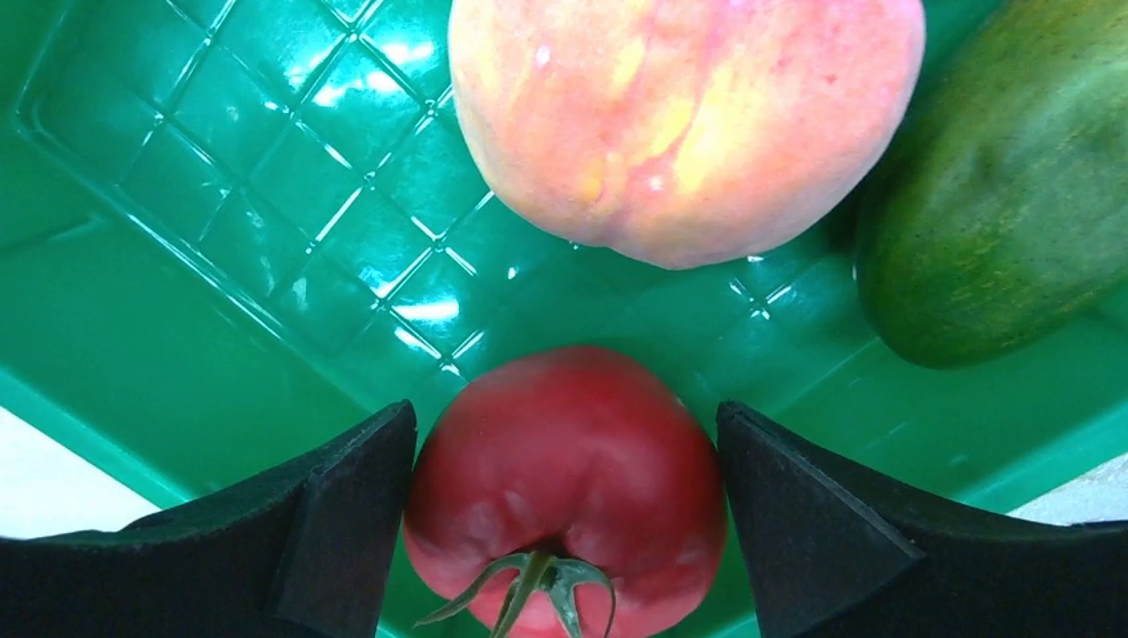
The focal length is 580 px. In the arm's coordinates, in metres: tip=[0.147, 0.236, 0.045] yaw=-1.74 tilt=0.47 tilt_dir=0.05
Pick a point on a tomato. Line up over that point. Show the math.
Tomato: pixel (569, 491)
Where the gripper would land: (567, 429)
Offset right in the picture ≈ 0.004 m
Offset up in the picture ≈ 0.002 m
Picture right, in the arm's axes = (cos(yaw), sin(yaw)) = (cos(-1.74), sin(-1.74)) = (-0.168, -0.986)
Picture up, in the arm's axes = (-sin(yaw), cos(yaw)) = (0.986, -0.168)
Move = offset right · picture right + offset up · picture up = 0.004 · (-0.168, -0.986) + 0.002 · (0.986, -0.168) = (0.001, -0.004) m
New position = tip + move = (0.147, 0.236) + (0.001, -0.004) = (0.148, 0.232) m
Length of the move = √(0.001² + (-0.004)²) = 0.004 m
Lined up already (within 0.02 m)? 0.004 < 0.02, so yes
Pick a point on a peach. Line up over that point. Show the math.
Peach: pixel (679, 122)
Where the gripper would land: (567, 429)
Offset right in the picture ≈ 0.021 m
Offset up in the picture ≈ 0.075 m
Picture right, in the arm's axes = (cos(yaw), sin(yaw)) = (cos(-1.74), sin(-1.74)) = (-0.168, -0.986)
Picture up, in the arm's axes = (-sin(yaw), cos(yaw)) = (0.986, -0.168)
Move = offset right · picture right + offset up · picture up = 0.021 · (-0.168, -0.986) + 0.075 · (0.986, -0.168) = (0.070, -0.033) m
New position = tip + move = (0.147, 0.236) + (0.070, -0.033) = (0.217, 0.203) m
Length of the move = √(0.070² + (-0.033)²) = 0.077 m
Lined up already (within 0.02 m)? 0.077 ≥ 0.02, so no
